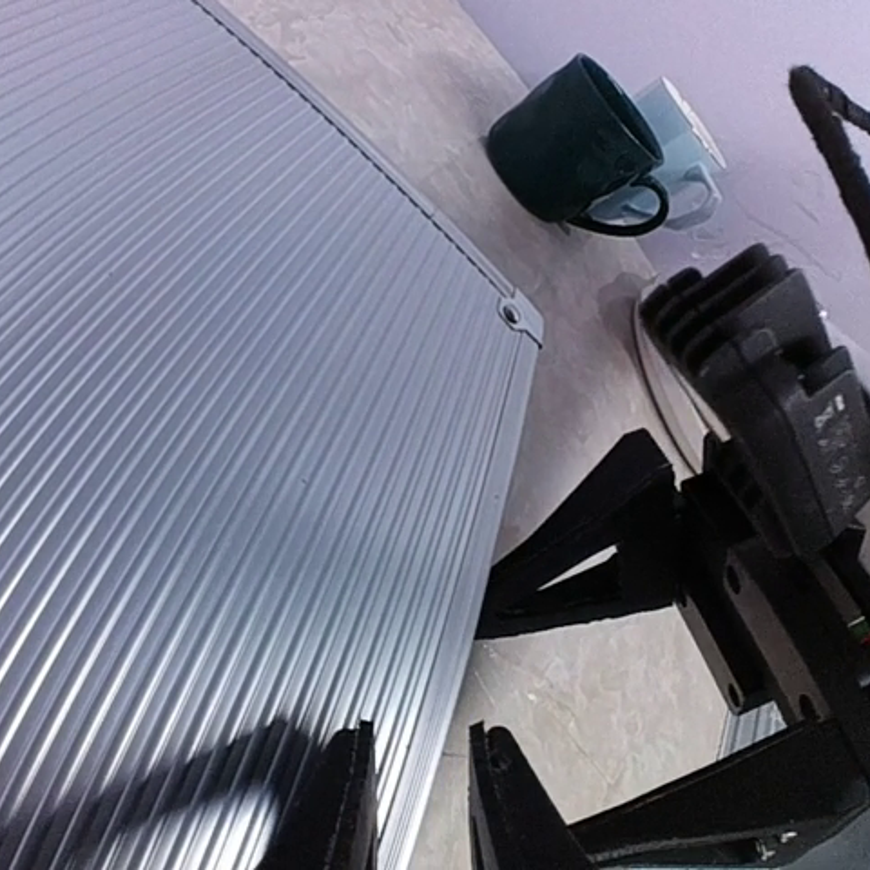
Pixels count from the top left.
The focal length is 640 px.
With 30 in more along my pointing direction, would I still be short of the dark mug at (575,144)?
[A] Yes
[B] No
B
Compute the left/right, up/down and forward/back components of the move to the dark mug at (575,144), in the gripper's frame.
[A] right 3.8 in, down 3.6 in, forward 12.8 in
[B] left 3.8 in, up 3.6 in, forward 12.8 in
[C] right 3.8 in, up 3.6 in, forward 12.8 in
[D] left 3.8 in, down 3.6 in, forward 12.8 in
C
